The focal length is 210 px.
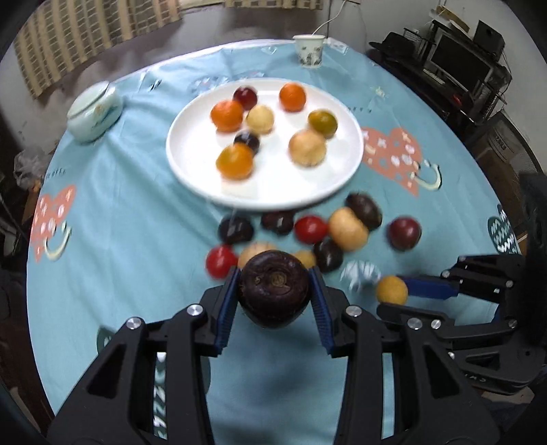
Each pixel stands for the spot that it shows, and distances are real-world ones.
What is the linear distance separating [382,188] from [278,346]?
222mm

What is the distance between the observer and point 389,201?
0.239 meters

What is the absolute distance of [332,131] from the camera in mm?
258

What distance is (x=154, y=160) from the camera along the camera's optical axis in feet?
0.832

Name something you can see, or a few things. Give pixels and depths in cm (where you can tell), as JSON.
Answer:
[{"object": "mangosteen", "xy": [274, 286], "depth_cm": 10.3}, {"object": "teal cloth", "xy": [120, 223], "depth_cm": 20.9}, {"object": "paper cup", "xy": [309, 51], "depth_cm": 35.5}, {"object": "white plate", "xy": [205, 178], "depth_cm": 23.0}, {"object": "pale lidded jar", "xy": [94, 115]}]

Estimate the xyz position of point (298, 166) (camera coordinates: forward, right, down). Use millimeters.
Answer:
(248, 30, -61)

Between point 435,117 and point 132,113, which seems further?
point 435,117

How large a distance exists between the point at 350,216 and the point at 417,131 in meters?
0.286

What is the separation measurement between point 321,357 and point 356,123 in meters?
0.283

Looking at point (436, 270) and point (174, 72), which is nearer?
point (436, 270)

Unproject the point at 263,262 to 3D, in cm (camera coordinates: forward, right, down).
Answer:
(11.0, -0.5, 2.4)

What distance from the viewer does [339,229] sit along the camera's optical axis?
7.30 inches

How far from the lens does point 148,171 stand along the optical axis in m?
0.236

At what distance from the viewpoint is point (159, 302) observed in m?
0.174

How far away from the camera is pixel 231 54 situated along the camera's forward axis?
0.419 metres

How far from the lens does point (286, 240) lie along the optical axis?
0.210 meters

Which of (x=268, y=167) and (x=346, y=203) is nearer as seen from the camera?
(x=346, y=203)

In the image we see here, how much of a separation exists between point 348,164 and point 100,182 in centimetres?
34.9
